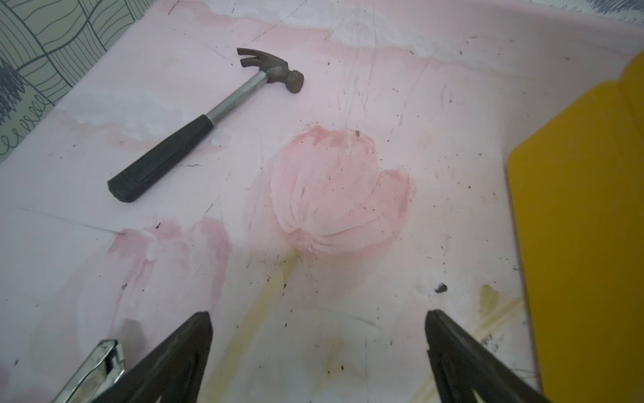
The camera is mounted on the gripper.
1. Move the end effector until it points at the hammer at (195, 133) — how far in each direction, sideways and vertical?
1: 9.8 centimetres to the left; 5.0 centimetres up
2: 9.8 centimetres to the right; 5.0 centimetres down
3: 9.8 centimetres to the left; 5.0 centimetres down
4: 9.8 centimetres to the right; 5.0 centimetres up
1: 9.8 centimetres to the left; 5.0 centimetres up
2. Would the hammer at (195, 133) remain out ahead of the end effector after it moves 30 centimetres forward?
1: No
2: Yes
1: No
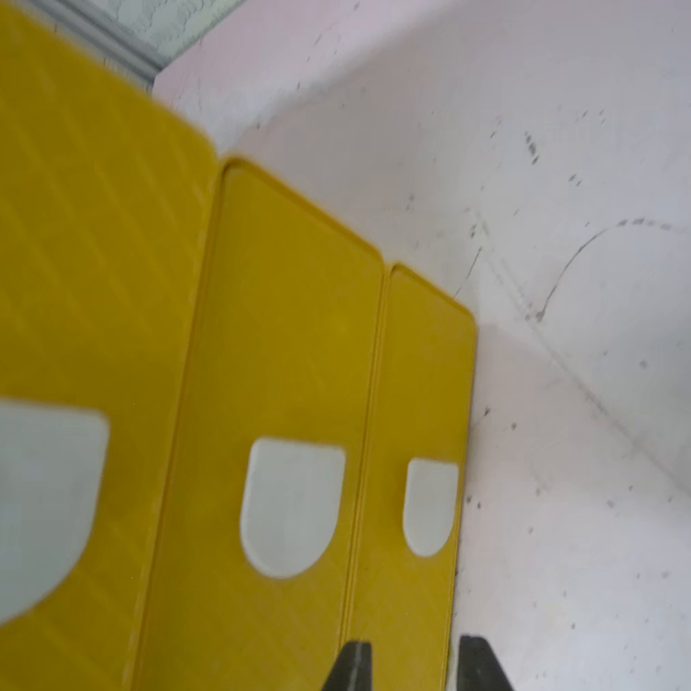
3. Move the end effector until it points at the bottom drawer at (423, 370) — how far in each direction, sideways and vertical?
0.5 centimetres to the right; 0.8 centimetres up.
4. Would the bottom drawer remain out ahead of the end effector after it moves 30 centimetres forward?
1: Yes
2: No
2: No
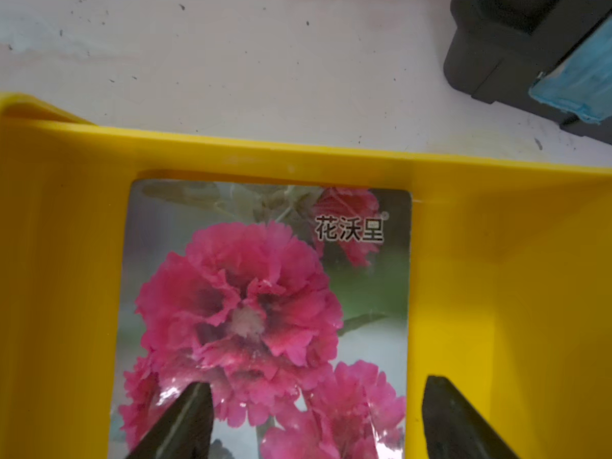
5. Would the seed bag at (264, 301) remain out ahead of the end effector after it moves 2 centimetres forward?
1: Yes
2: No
1: Yes
